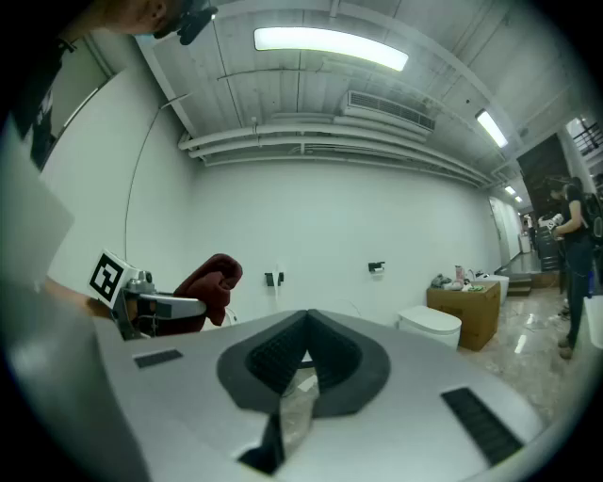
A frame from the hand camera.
Prompt: Length of the straight line joining point column 383, row 184 and point column 317, row 238?
[1] 2.5 meters
[2] 4.7 meters
[3] 0.7 meters
[4] 1.3 meters
Response: [4] 1.3 meters

Prompt: Length of the straight line joining point column 228, row 151 and point column 387, row 172?
[1] 4.6 meters
[2] 1.3 meters
[3] 8.7 meters
[4] 2.4 meters
Response: [4] 2.4 meters

Prompt: Length of the straight line joining point column 198, row 136 and point column 317, row 354?
[1] 2.2 meters
[2] 3.5 meters
Response: [1] 2.2 meters

Prompt: Find the depth of point column 306, row 200.
[1] 1.6 meters
[2] 1.1 meters
Response: [1] 1.6 meters

Prompt: At what distance from the camera does point column 228, row 151 appear?
[1] 3.2 meters
[2] 1.7 meters
Response: [2] 1.7 meters

Prompt: How far back from point column 317, row 354 is point column 317, row 238 along the optical axis?
[1] 5.2 meters
[2] 3.4 meters
[3] 1.5 meters
[4] 2.3 meters
Response: [3] 1.5 meters

Prompt: From where the camera sits, does point column 383, row 184 lie nearer than point column 198, row 136?
[1] Yes
[2] No
Response: [2] No

Prompt: What's the range from the camera to point column 387, row 172?
[1] 4.1 meters
[2] 1.9 meters
Response: [2] 1.9 meters

